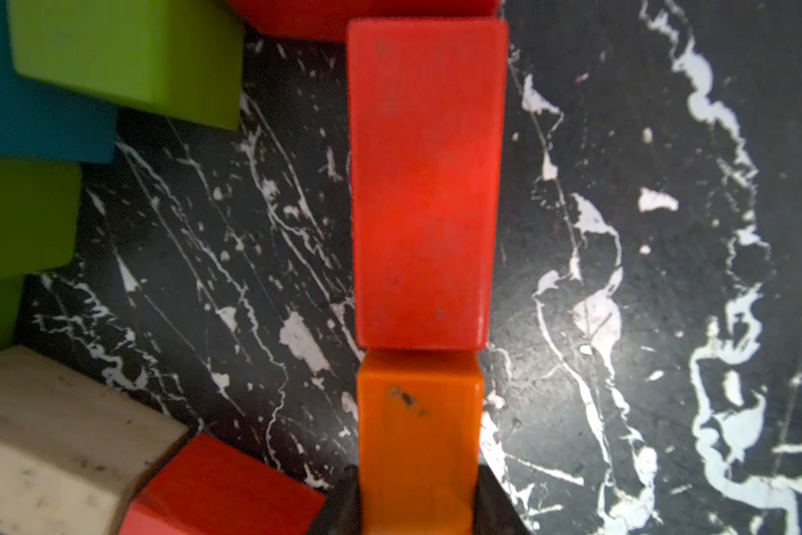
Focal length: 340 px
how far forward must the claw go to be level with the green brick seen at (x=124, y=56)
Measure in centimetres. Something like 1.1 centimetres.
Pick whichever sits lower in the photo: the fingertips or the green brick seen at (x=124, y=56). The fingertips are lower in the photo.
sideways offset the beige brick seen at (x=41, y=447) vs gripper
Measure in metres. 0.102 metres left.
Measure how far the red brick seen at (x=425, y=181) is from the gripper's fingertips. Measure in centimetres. It's 7.7 centimetres.
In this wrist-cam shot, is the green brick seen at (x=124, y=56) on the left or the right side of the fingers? Left, judging by the image.
